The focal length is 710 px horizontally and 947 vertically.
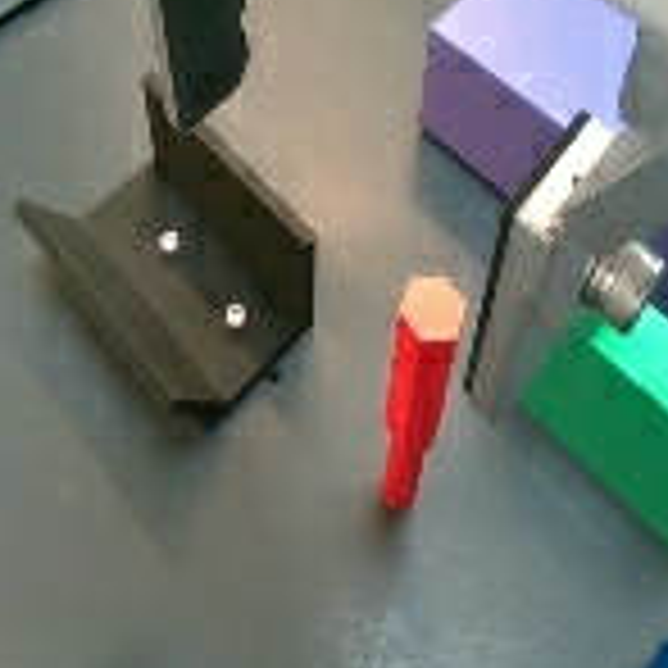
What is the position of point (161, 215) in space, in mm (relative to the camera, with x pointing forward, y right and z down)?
(373, -91, -47)

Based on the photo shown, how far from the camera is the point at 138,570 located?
11.54 inches

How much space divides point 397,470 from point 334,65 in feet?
0.747

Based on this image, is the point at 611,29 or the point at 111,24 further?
the point at 111,24

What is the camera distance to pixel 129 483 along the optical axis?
31.0 cm

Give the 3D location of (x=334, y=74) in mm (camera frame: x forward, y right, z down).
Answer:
(438, 0, -119)

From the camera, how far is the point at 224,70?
18.7 centimetres

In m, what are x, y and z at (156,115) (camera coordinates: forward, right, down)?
(0.366, -0.092, -0.085)

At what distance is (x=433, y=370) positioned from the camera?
23.9 cm

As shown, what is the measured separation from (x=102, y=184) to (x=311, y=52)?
0.477ft

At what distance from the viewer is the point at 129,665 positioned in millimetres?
275

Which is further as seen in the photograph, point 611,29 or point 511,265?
point 611,29

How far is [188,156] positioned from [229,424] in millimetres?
107

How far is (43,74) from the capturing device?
43.0 cm

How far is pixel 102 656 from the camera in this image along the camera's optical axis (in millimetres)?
276

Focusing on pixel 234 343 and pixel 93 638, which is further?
pixel 234 343

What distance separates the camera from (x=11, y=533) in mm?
297

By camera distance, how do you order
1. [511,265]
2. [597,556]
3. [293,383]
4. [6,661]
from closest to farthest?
[511,265], [6,661], [597,556], [293,383]

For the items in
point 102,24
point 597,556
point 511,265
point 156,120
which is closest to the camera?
point 511,265

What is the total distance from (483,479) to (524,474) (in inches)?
0.74

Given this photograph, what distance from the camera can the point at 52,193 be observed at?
0.386 meters
